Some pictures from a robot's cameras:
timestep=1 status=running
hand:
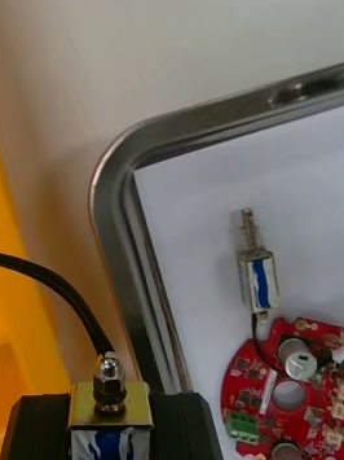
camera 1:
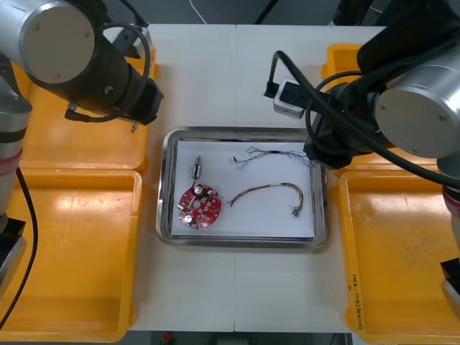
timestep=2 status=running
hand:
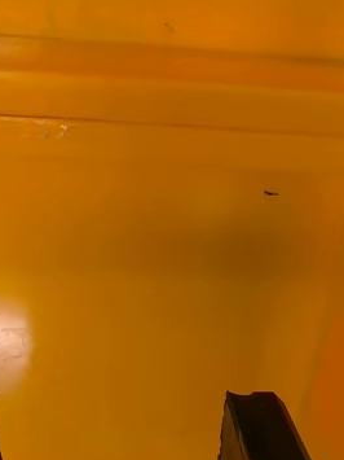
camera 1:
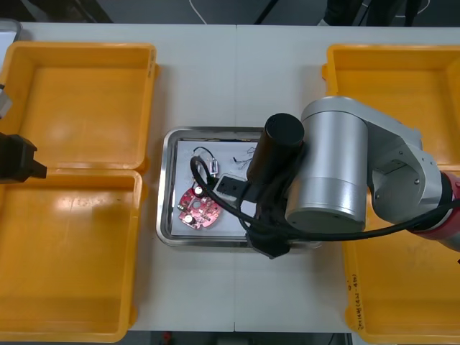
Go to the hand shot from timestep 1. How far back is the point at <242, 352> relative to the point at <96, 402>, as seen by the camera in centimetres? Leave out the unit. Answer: 19.7
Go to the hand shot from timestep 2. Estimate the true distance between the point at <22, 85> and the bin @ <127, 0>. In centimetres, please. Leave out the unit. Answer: 8.0
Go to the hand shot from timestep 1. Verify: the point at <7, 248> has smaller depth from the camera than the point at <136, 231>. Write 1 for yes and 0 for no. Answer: 1
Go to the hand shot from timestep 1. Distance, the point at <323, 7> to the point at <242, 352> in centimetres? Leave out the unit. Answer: 18.9
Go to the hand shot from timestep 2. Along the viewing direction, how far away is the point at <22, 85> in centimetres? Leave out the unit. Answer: 15.9
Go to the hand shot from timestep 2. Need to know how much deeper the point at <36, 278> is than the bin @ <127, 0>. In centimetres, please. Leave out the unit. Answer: 5.2
